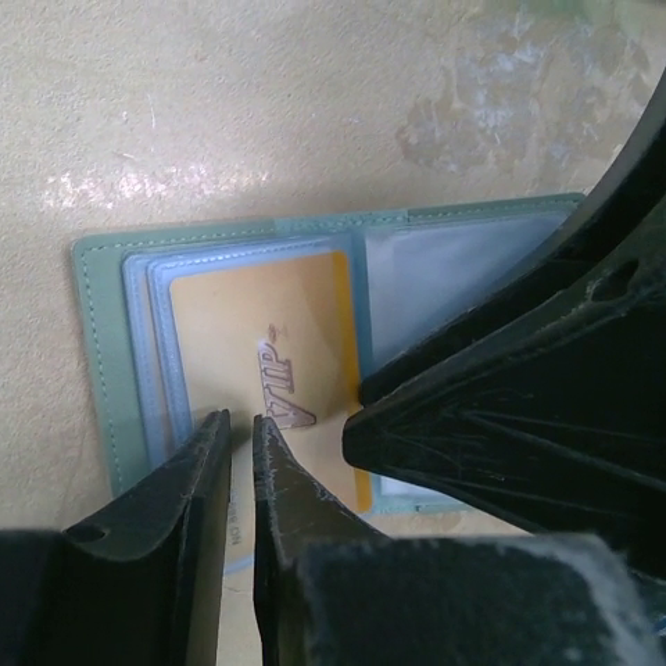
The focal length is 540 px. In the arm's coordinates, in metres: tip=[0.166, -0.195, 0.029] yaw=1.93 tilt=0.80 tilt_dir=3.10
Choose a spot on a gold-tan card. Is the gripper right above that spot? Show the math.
Gold-tan card: at (265, 329)
Spot straight below the gripper: (230, 419)
Offset right in the image ~ 0.010 m
Offset up in the image ~ 0.026 m
Image right, in the arm's axes = (cos(yaw), sin(yaw)) = (cos(1.93), sin(1.93)) = (-0.352, 0.936)
Image up, in the arm's axes = (-sin(yaw), cos(yaw)) = (-0.936, -0.352)
Move = offset right * image right + offset up * image up = 0.010 * (-0.352, 0.936) + 0.026 * (-0.936, -0.352) = (-0.028, 0.000) m
Target = tip + move = (0.166, -0.195) + (-0.028, 0.000) = (0.138, -0.195) m
Length of the move = sqrt((-0.028)**2 + 0.000**2) = 0.028 m
Lined up (within 0.02 m)? 0.028 >= 0.02, so no
